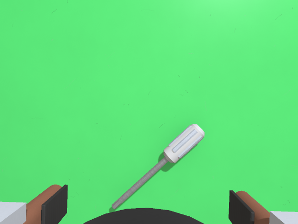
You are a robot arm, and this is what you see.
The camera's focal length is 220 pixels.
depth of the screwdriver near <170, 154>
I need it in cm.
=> 21.0 cm
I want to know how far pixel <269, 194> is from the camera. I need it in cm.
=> 22.9 cm
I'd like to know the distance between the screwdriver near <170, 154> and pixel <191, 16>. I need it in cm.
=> 13.5 cm
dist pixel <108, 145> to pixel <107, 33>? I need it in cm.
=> 11.3 cm
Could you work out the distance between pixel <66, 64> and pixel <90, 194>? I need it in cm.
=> 13.5 cm
